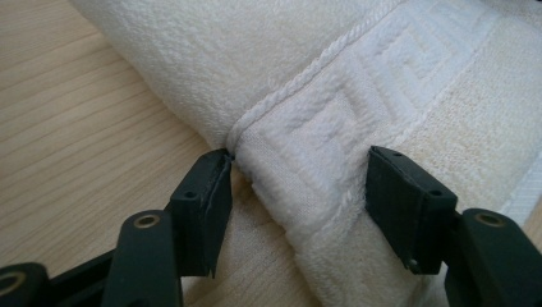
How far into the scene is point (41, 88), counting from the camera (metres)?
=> 0.130 meters.
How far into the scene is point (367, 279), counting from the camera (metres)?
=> 0.085 meters.
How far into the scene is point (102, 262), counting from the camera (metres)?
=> 0.062 meters.
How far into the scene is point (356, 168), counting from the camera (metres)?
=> 0.099 meters.
